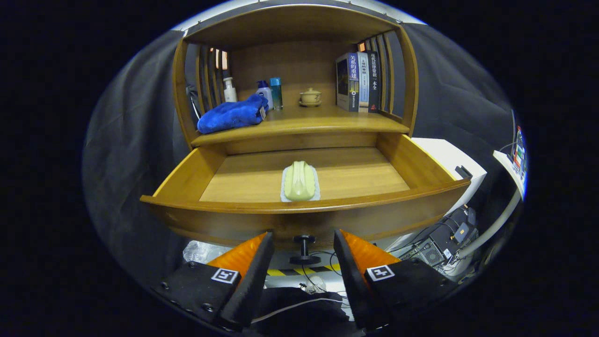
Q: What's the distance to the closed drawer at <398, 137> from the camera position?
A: I can't tell, because I don't see any closed drawer.
Q: At which pixel can you see the small lidded cup, and how far away, in cm?
A: <310, 97>, 51.3 cm
Q: I'd like the distance from the camera to point <341, 174>.
A: 37.7 cm
Q: Which is the more distant of point <409, 97> and point <298, 99>?
A: point <298, 99>
Q: What's the range from the camera to the wooden drawer at <412, 164>?
A: 29.7 cm
Q: depth of the folded blue towel
A: 32.5 cm
